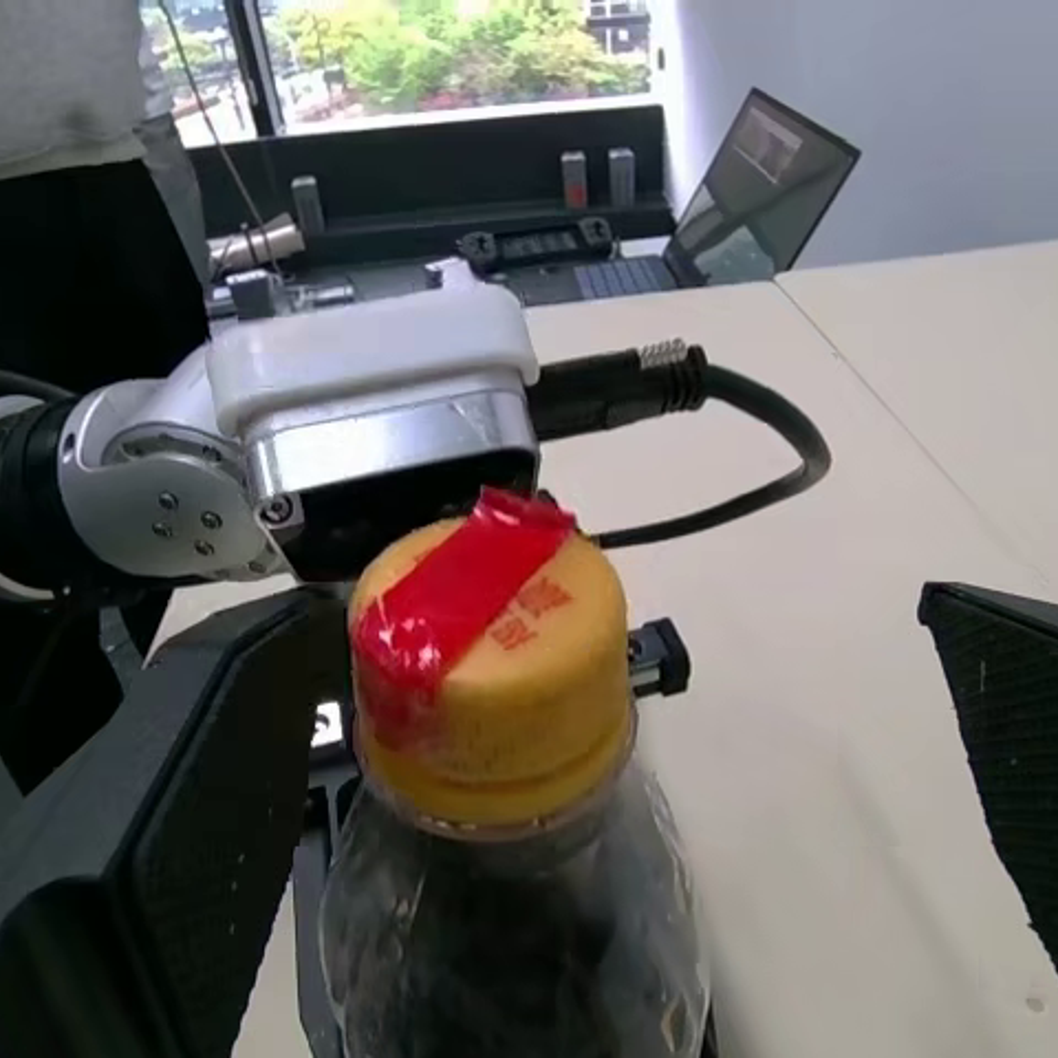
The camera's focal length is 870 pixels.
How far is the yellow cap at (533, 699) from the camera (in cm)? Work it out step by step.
Real size ≈ 2.8 cm
Opposite edges: (402, 798), (624, 632)
Size in pixels = √((624 - 402)² + (798 - 632)²) = 277 px
Depth = focal length · real size / size in pixels = 870 · 2.8 / 277 = 8.8 cm
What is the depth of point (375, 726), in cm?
8.6
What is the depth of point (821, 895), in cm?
27.3
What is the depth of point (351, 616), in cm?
8.8
